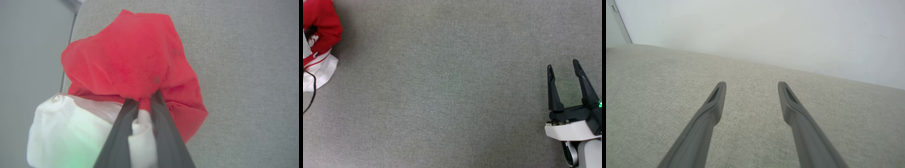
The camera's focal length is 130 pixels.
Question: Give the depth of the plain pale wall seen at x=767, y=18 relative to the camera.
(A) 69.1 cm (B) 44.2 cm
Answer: B

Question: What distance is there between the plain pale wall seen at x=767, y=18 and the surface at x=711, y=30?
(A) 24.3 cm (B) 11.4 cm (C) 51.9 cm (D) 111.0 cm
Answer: A

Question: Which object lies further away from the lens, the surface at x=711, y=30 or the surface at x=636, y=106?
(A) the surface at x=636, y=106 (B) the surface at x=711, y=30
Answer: B

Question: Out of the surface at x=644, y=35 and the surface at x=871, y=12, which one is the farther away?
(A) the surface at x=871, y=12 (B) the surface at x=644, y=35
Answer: B

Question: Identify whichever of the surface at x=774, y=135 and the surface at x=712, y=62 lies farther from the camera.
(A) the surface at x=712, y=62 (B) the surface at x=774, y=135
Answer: A

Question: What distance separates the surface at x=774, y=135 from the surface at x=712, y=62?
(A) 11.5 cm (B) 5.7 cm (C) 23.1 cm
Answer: C

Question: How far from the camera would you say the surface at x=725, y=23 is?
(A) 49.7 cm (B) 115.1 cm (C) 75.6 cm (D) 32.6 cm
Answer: A

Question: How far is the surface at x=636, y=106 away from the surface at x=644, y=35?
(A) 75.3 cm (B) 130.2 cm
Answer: A

